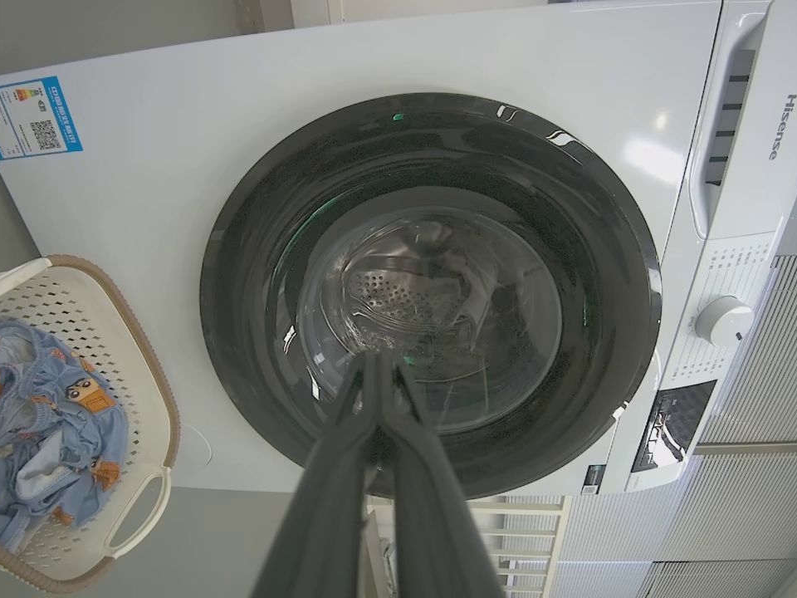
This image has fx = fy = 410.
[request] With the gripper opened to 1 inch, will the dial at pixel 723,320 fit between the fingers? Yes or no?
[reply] no
